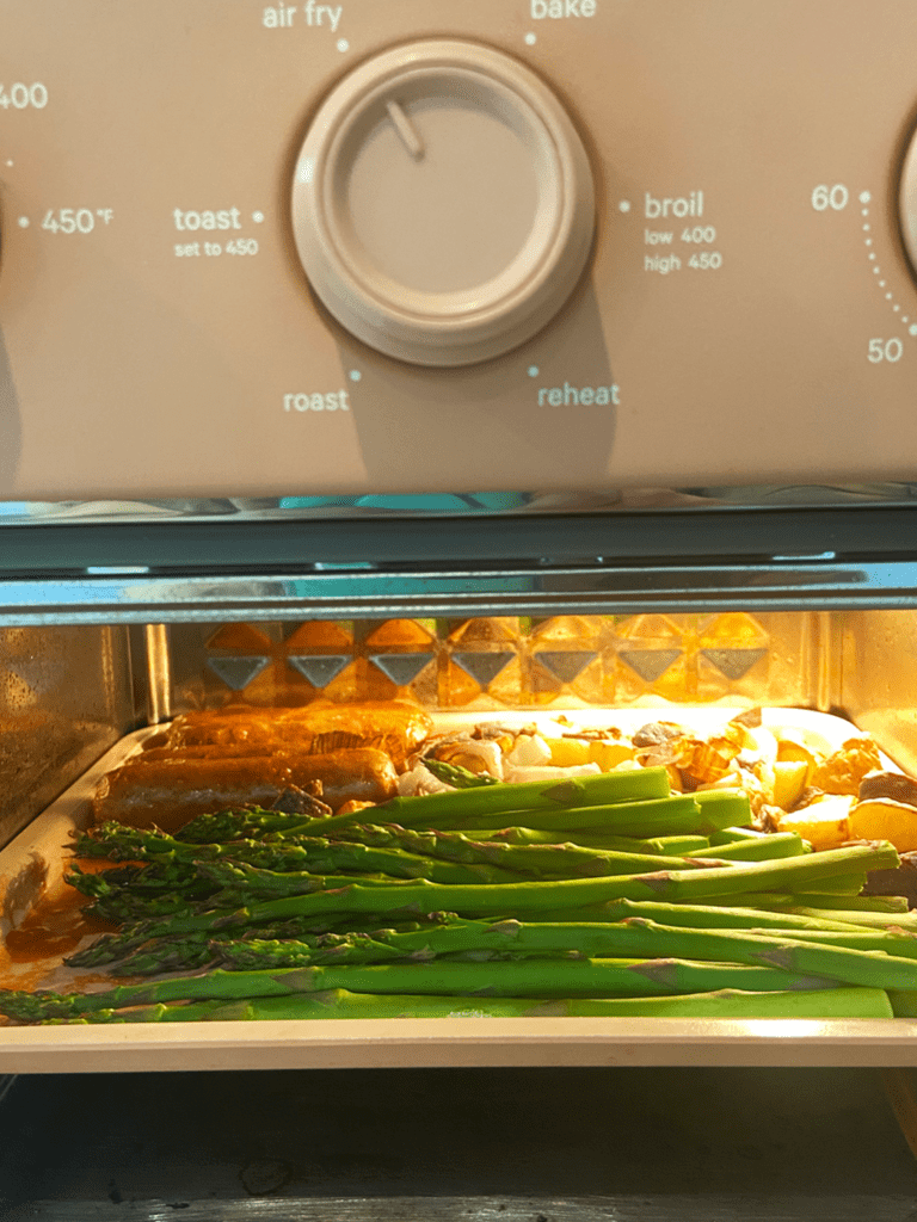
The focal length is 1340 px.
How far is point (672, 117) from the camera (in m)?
0.210
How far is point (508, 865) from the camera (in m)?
0.364
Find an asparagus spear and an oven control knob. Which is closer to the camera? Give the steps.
Asparagus spear: at (512, 1007), depth ≈ 31.7 cm
Oven control knob: at (442, 202), depth ≈ 20.8 cm
Depths: 20.8 < 31.7
Answer: oven control knob
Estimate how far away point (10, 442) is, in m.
0.218
